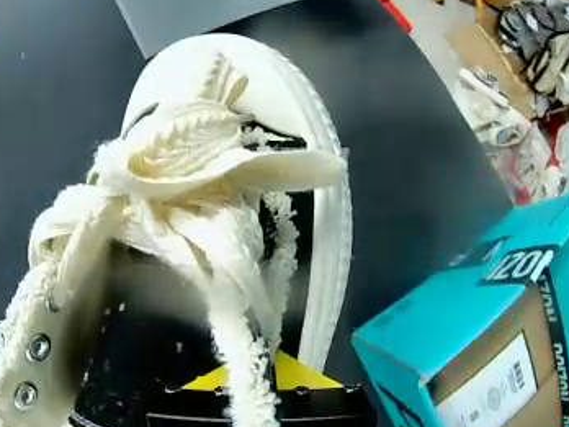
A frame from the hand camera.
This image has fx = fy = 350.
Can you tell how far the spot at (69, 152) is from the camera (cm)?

33.6

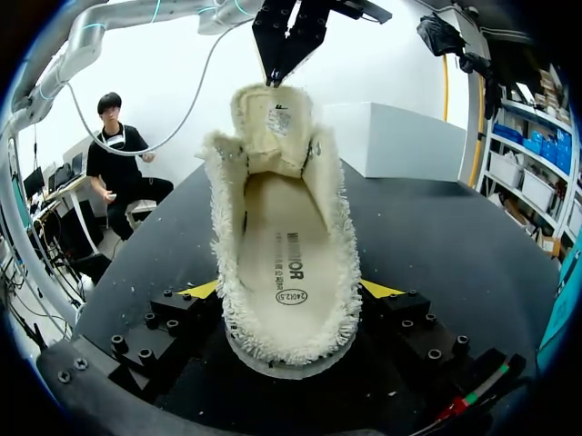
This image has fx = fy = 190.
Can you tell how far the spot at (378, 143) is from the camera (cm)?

30.1

